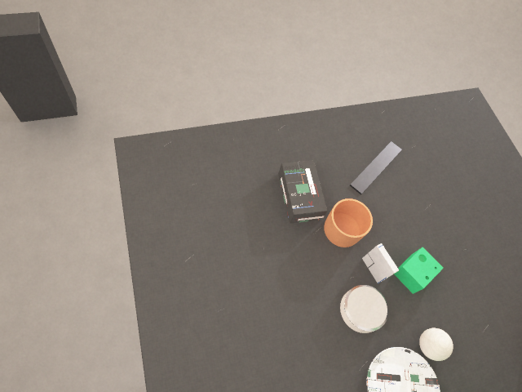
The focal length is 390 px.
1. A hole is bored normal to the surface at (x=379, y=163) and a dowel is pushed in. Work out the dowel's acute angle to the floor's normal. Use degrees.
~0°
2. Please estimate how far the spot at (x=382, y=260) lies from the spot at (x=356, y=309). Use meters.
~0.103 metres
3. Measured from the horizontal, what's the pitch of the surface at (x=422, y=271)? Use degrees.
~1°
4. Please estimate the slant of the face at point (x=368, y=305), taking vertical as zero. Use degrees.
~90°
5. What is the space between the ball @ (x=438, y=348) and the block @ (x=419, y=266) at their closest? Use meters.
~0.071 metres
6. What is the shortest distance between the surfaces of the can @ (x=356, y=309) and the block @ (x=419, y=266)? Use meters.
~0.066 metres
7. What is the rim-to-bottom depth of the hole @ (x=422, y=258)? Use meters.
~0.008 metres
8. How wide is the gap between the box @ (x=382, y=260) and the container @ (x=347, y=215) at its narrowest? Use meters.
~0.030 metres
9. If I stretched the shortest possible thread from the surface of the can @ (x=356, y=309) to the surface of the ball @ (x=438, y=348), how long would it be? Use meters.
~0.070 metres
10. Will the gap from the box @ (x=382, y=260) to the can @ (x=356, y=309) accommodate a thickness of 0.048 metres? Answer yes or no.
No
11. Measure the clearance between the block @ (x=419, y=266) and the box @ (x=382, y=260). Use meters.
~0.031 metres
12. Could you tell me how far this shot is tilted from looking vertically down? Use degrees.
~28°
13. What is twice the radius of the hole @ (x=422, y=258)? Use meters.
~0.016 metres
